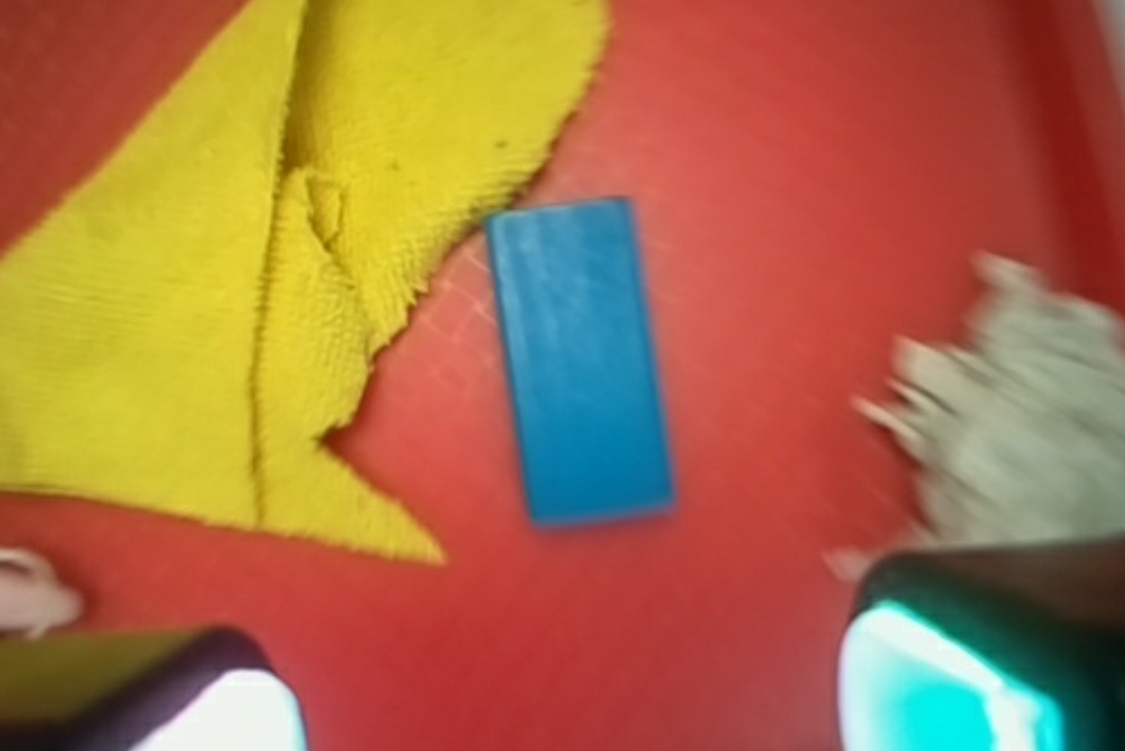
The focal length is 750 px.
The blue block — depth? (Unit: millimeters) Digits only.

145

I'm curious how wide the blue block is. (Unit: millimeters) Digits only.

29

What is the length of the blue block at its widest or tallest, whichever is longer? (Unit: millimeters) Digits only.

62

